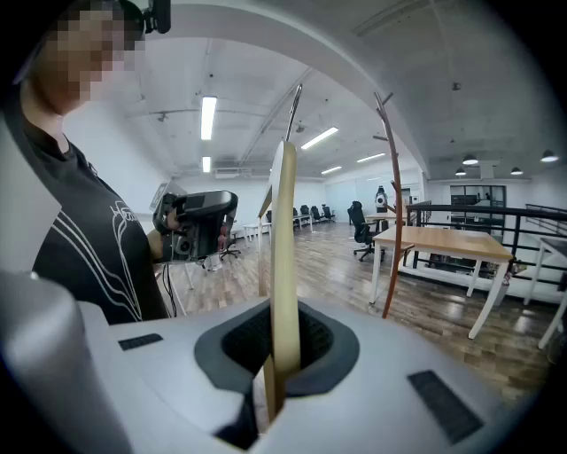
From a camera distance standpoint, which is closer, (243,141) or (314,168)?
(243,141)

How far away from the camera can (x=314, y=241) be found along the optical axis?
13.233 feet

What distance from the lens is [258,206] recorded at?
17.861 feet

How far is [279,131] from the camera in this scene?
3.318 metres

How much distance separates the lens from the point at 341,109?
250.4 cm

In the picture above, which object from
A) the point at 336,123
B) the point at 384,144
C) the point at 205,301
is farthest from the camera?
the point at 384,144

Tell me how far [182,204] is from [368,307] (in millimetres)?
1651

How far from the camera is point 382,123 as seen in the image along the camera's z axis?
289.1cm

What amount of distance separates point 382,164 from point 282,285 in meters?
6.757

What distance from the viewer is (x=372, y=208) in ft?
16.883

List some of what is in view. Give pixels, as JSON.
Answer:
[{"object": "hanger", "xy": [283, 240]}]

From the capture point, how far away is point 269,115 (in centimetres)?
249.6

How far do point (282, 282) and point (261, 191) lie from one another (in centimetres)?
572.3

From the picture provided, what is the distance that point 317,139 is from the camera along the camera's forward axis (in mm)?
2942

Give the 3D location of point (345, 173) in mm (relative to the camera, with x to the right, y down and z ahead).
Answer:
(3116, -2723, 5922)

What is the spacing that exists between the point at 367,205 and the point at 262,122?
521.6 cm

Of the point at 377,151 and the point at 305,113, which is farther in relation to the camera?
the point at 377,151

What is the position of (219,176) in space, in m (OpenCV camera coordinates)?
(-2.388, -2.000, 4.592)
